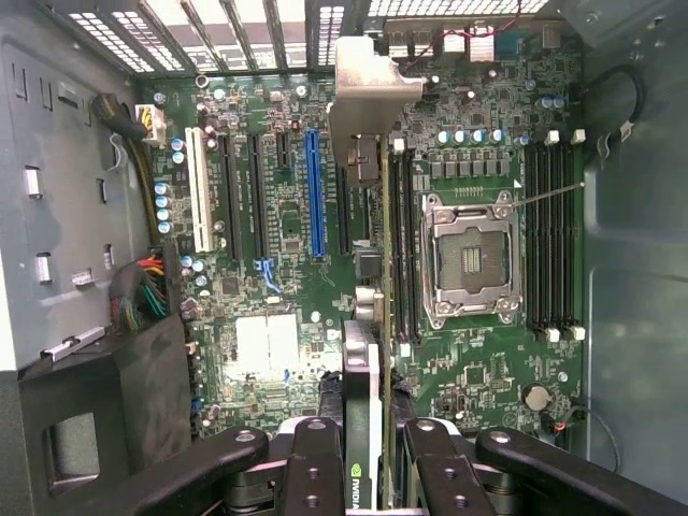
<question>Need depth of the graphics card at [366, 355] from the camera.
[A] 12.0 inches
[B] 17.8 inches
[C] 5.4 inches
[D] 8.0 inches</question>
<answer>C</answer>
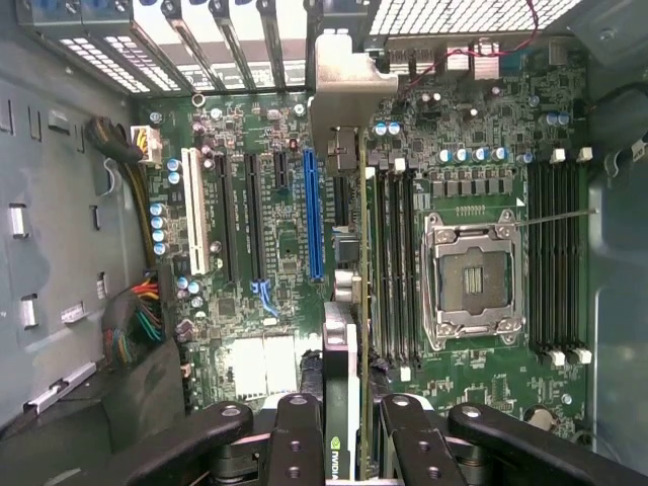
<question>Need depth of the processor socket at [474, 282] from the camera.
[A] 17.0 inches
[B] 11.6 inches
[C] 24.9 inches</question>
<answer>B</answer>
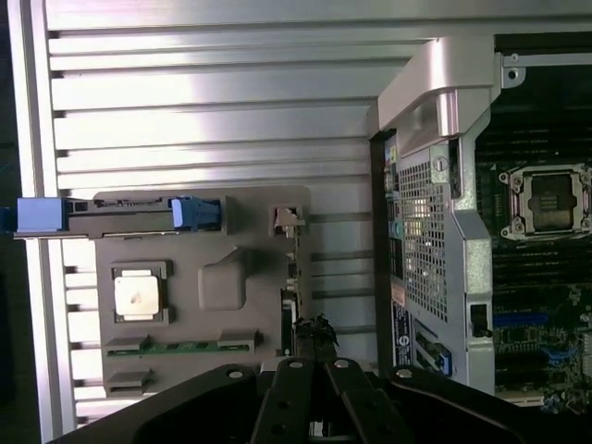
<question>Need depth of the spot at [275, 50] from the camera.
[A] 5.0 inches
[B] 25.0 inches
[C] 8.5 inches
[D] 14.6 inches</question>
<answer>D</answer>
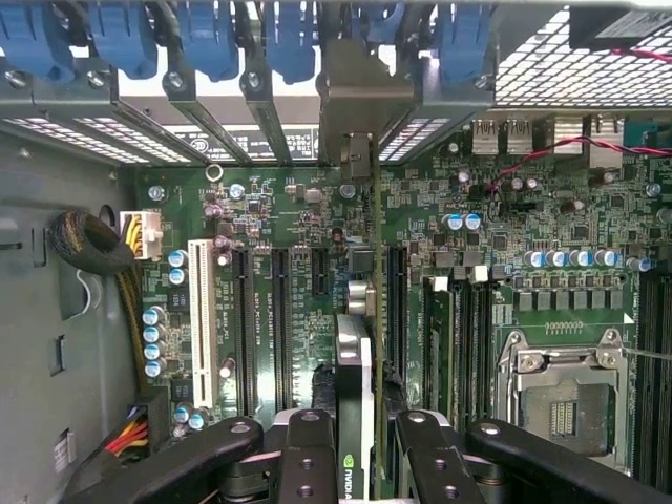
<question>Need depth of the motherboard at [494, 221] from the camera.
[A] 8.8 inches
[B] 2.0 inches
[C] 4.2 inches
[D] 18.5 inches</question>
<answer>A</answer>
